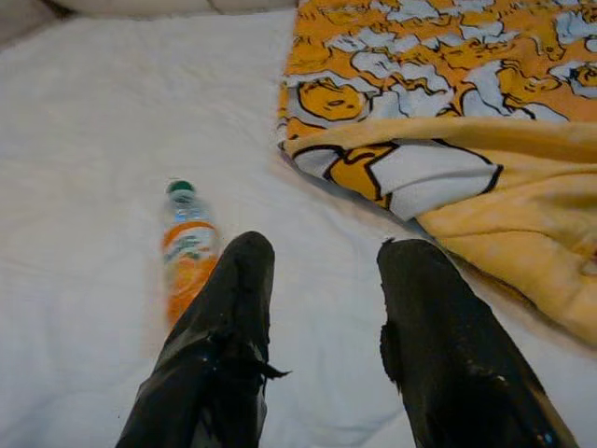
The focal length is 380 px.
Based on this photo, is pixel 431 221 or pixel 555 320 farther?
pixel 431 221

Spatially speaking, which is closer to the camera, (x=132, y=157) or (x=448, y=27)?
(x=132, y=157)

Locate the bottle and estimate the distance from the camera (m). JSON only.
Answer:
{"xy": [187, 253], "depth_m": 0.317}

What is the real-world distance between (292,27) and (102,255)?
79.2cm

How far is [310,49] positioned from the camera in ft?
2.603

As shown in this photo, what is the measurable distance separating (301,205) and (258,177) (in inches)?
3.03

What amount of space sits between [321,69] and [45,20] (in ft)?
2.912

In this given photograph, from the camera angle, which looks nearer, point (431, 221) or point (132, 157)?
point (431, 221)

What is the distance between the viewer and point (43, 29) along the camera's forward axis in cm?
103.0

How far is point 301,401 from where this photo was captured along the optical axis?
28.1cm

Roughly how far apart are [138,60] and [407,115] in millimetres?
607

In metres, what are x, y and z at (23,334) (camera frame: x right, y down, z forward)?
(-0.229, 0.093, 0.326)

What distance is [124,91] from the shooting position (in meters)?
0.699

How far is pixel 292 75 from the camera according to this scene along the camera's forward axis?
27.03 inches

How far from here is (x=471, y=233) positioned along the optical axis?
0.336 meters

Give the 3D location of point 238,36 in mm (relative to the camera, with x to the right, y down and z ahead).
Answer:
(-139, -446, 915)

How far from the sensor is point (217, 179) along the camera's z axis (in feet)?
1.557

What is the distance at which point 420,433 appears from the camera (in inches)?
2.81
